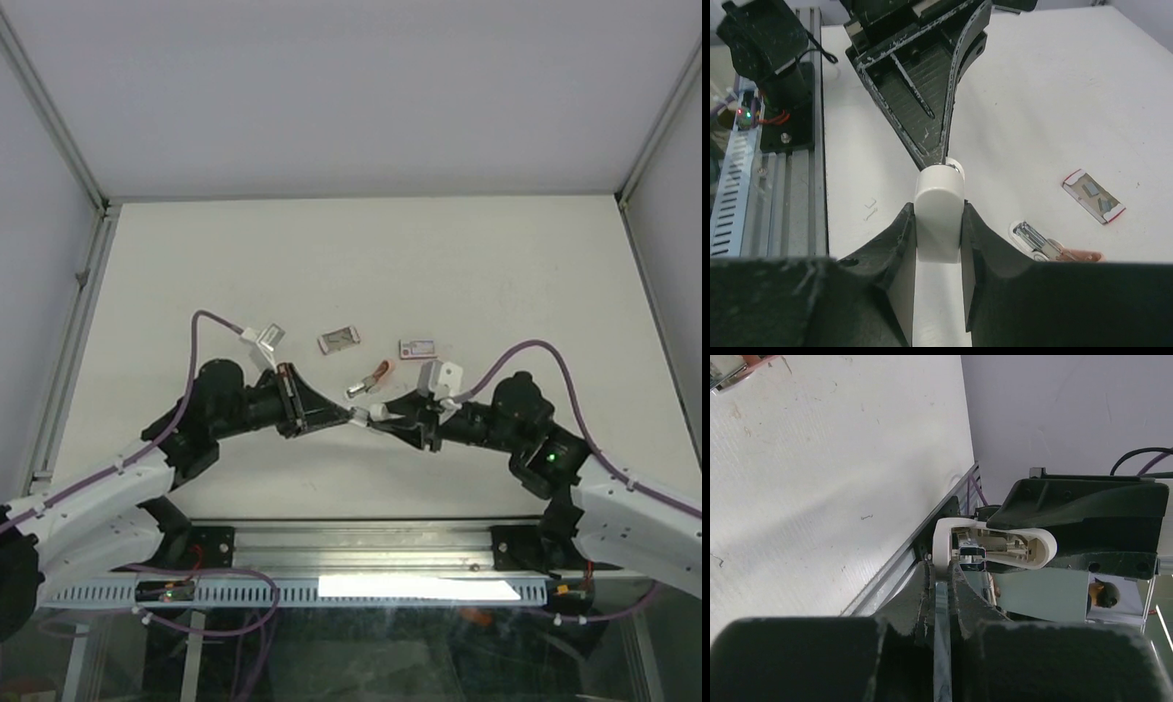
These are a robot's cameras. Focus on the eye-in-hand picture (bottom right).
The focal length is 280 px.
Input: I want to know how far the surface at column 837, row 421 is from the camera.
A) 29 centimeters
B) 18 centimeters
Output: A) 29 centimeters
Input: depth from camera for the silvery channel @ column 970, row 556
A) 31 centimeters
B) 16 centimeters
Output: B) 16 centimeters
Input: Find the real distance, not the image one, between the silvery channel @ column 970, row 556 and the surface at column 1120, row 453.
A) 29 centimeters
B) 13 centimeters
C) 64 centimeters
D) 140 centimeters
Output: C) 64 centimeters
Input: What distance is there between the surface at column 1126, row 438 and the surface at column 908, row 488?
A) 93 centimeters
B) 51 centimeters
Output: B) 51 centimeters
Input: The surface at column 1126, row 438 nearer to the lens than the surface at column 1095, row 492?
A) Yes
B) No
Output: B) No
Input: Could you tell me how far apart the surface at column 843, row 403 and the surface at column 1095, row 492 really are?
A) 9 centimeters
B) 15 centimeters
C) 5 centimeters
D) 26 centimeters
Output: D) 26 centimeters
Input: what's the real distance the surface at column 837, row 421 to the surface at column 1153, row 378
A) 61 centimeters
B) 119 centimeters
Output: A) 61 centimeters
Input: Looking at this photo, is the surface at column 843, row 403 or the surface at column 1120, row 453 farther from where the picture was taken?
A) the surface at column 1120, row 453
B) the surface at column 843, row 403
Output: A) the surface at column 1120, row 453
